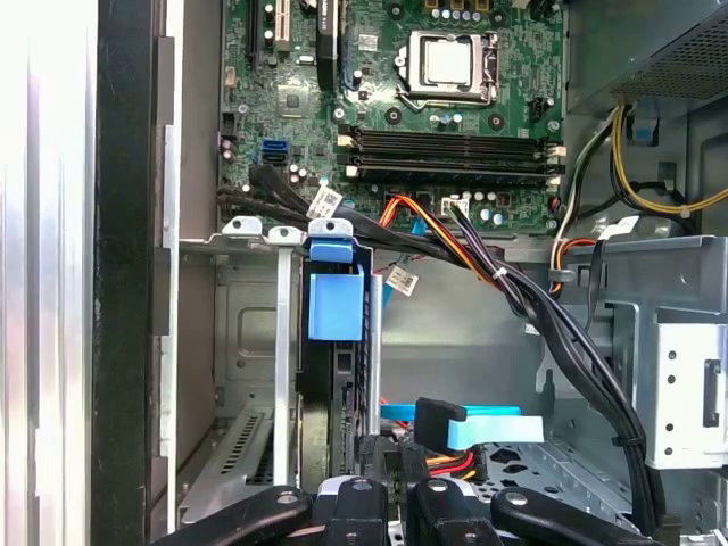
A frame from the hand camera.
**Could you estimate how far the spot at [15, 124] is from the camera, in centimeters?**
31.3 cm

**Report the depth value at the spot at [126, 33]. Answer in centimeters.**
15.3 cm

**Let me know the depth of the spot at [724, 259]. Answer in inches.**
7.5 in

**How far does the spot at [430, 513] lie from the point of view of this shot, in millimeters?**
98 mm

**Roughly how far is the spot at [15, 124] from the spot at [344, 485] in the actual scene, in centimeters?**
35.0 cm

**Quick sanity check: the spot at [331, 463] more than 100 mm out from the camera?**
yes

